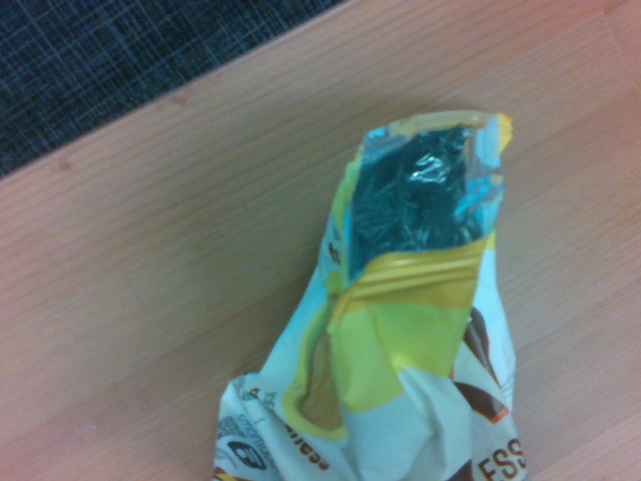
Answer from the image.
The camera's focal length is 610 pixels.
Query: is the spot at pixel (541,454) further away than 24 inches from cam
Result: No.
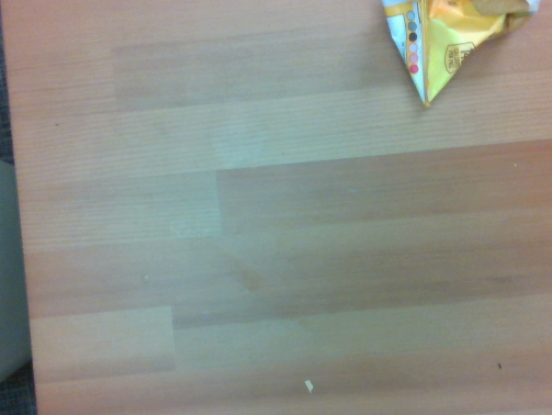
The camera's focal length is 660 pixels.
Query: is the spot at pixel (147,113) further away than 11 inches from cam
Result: Yes.
